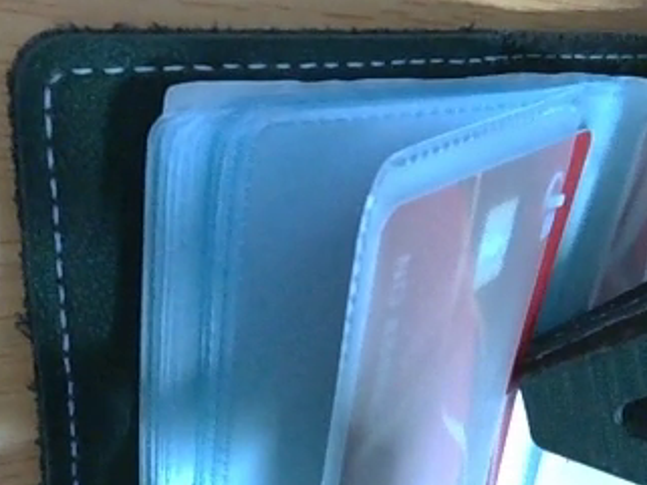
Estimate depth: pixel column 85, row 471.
Around 91mm
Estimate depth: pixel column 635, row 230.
Around 124mm
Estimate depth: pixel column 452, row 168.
Around 90mm
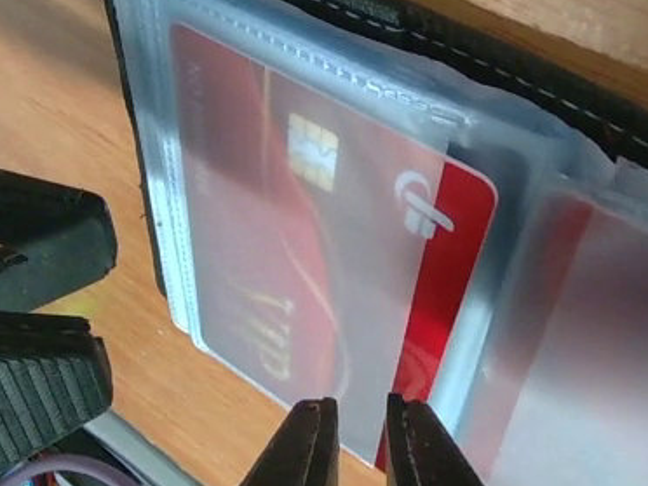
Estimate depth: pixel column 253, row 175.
Around 108mm
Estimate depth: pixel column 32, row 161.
Around 191mm
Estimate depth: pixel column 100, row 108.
Around 150mm
